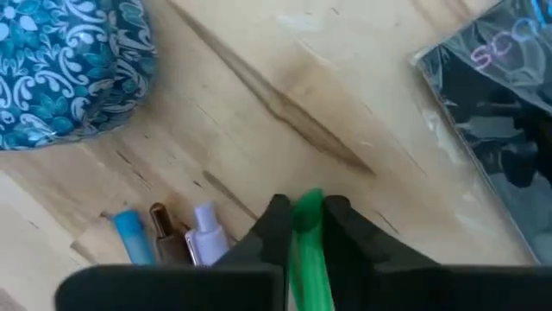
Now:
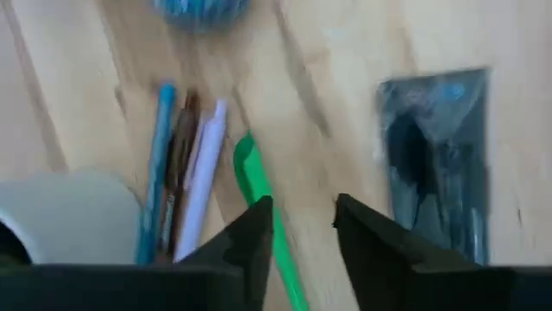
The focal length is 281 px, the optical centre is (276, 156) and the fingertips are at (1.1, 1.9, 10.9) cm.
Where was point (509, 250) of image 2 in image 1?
out of view
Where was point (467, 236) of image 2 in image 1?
out of view
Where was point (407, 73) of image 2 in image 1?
[454, 24]
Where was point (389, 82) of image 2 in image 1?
[433, 52]
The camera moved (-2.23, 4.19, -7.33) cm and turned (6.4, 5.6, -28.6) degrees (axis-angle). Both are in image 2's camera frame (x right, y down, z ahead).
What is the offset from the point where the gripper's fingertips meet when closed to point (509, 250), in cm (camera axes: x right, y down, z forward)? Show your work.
Match in image 1: out of view, so can't triangulate
Estimated depth ≈ 17.1 cm
Right of the camera = (x - centre x) · depth / focal length = (509 - 276) · 17.1 / 281 = 14.2 cm
Down from the camera = (y - centre y) · depth / focal length = (250 - 156) · 17.1 / 281 = 5.7 cm
From the fingertips = (right, down, depth) - fingertips = (14.2, 5.7, 17.1) - (1.1, 1.9, 10.9) = (13.1, 3.8, 6.2) cm
Would closing now pinch that exact spot? no
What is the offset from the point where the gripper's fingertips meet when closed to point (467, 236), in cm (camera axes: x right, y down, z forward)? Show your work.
Match in image 1: out of view, so can't triangulate
Estimated depth ≈ 16.3 cm
Right of the camera = (x - centre x) · depth / focal length = (467 - 276) · 16.3 / 281 = 11.1 cm
Down from the camera = (y - centre y) · depth / focal length = (236 - 156) · 16.3 / 281 = 4.6 cm
From the fingertips = (right, down, depth) - fingertips = (11.1, 4.6, 16.3) - (1.1, 1.9, 10.9) = (10.0, 2.7, 5.4) cm
Would closing now pinch that exact spot? no
